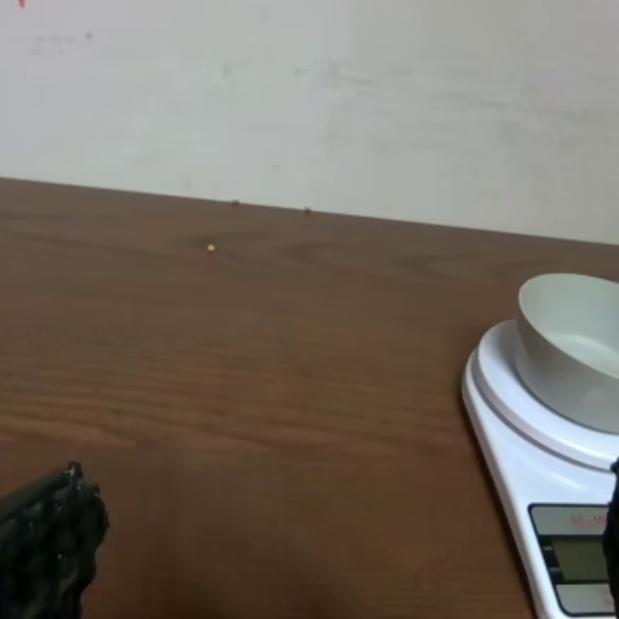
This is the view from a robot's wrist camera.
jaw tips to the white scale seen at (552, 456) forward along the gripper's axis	17.5 cm
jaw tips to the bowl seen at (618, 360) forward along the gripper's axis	25.5 cm
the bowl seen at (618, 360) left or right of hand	Right
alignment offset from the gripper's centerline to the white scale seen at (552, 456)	10.9 cm to the right, 14.0 cm down
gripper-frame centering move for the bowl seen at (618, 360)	17.5 cm to the right, 12.5 cm down
